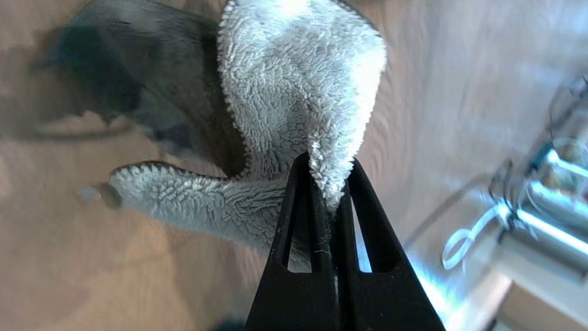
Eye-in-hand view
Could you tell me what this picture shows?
A black gripper is holding a fuzzy grey-white cloth above a brown wood-look surface, with some white cables off to the right.

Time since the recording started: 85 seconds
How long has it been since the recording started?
It has been 85 seconds since the recording started.

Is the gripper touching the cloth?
Yes, it is.

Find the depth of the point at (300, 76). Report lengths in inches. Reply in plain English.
Looks like 5.4 inches.

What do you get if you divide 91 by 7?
It's 13.

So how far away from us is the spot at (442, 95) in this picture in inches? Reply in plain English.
Maybe 22.3 inches.

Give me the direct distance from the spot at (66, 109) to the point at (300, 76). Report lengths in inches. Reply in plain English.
The distance is about 7.6 inches.

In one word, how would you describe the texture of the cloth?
Fuzzy

